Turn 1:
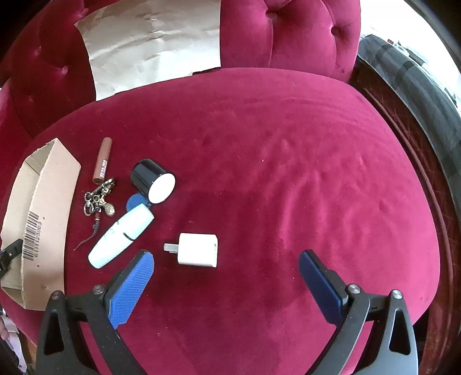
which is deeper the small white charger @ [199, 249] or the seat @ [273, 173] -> The seat
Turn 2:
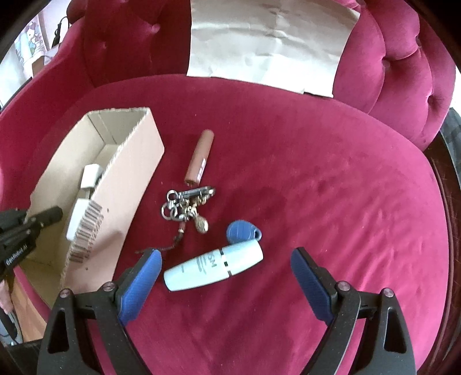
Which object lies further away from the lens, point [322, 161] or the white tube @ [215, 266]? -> Point [322, 161]
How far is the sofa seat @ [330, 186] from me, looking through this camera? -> ~187mm
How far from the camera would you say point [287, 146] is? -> ~211mm
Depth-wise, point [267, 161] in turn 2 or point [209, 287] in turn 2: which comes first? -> Point [209, 287] in turn 2
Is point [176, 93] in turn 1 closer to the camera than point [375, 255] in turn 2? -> No
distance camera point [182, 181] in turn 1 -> ~187mm
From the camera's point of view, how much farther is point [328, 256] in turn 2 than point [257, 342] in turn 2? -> ~32mm
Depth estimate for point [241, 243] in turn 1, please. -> ~161mm
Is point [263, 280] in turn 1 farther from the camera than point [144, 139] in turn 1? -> No
